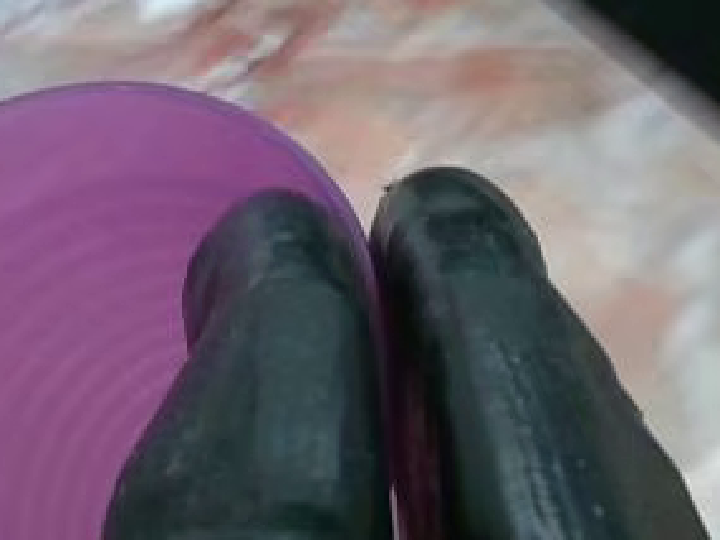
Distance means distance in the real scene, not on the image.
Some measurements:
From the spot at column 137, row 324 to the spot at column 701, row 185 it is two hundred forty-eight millimetres.
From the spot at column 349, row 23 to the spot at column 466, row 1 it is fifty-nine millimetres.
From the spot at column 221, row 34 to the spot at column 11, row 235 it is four hundred forty millimetres.
